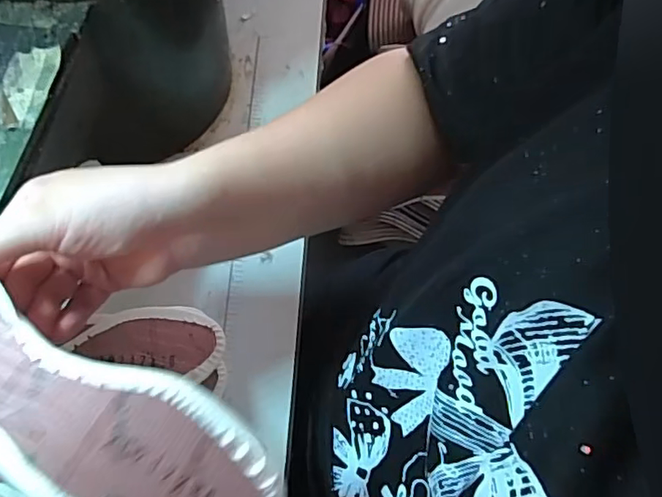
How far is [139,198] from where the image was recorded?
26.9 cm

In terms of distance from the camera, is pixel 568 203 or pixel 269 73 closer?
pixel 568 203

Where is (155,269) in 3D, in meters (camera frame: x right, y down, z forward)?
(-0.098, 0.012, 0.295)

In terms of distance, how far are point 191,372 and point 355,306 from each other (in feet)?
0.610

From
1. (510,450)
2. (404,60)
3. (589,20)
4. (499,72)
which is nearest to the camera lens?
(510,450)

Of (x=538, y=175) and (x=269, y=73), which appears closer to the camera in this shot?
(x=538, y=175)

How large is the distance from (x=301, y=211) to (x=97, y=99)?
0.259m

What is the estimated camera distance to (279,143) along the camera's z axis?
32.6 cm

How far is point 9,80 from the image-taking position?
31.6 centimetres

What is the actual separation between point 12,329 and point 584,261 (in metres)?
0.249

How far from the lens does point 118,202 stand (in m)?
0.266

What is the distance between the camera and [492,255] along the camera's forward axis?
24.9cm

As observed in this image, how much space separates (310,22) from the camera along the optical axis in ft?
1.977

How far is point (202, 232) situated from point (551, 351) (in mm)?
178

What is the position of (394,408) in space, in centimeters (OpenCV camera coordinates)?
(3.8, 10.0, 34.2)

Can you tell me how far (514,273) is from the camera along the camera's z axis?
241 mm

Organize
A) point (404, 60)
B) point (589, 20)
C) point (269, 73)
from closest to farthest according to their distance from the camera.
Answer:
point (589, 20), point (404, 60), point (269, 73)

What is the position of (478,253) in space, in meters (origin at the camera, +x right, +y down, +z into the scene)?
(0.065, 0.003, 0.255)

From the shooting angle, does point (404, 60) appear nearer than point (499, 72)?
No

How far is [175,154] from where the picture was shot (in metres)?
0.517

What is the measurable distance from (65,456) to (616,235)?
238 millimetres

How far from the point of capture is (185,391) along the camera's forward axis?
0.814 feet

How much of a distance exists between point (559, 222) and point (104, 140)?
1.287 feet
